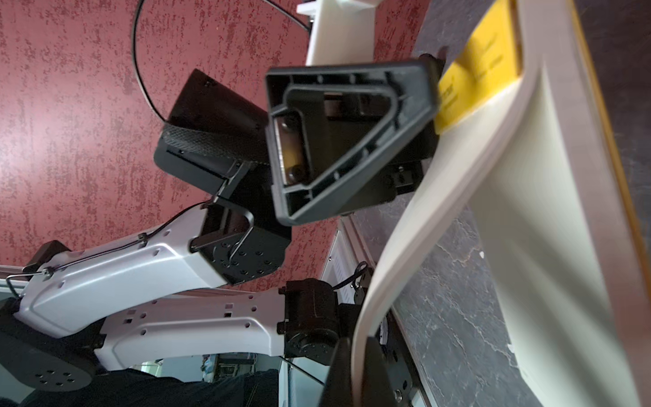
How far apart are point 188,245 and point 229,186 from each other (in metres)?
0.067

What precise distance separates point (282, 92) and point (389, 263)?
81mm

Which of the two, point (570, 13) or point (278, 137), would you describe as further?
point (278, 137)

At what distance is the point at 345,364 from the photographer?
8.3 centimetres

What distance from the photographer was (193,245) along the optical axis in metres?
0.258

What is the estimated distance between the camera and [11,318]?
29.4 centimetres

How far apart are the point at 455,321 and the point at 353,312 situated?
5.78 inches

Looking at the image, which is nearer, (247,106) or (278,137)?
(278,137)

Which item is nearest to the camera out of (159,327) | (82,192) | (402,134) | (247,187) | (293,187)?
(402,134)

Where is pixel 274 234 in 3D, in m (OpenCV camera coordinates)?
(-0.039, 0.022, 0.245)

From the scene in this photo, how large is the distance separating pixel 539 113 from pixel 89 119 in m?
0.684

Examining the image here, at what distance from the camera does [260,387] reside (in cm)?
98.1

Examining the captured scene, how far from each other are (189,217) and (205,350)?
0.161 meters

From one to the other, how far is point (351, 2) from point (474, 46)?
9.3 cm

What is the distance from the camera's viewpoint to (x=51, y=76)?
1.709 feet

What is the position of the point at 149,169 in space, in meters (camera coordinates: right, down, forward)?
(-0.335, -0.063, 0.609)

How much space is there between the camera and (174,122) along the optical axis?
201mm

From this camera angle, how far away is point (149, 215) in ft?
2.133

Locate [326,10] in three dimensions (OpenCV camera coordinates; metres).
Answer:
(0.001, -0.090, 0.146)

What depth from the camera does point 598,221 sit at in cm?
5.8

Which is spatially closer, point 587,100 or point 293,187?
point 587,100

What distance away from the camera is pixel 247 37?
0.529 meters

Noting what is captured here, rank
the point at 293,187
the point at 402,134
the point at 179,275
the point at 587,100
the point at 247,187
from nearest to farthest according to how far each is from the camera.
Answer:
the point at 587,100, the point at 402,134, the point at 293,187, the point at 247,187, the point at 179,275
